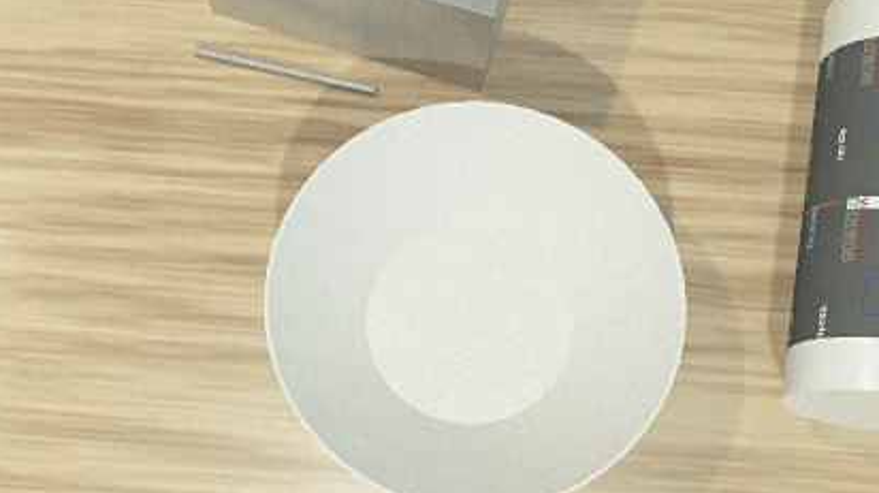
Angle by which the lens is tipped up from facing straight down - 15 degrees
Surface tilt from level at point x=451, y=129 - 46 degrees
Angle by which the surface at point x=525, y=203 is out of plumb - 47 degrees
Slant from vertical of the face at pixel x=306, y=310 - 46 degrees
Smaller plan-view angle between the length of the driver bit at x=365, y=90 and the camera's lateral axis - 13 degrees
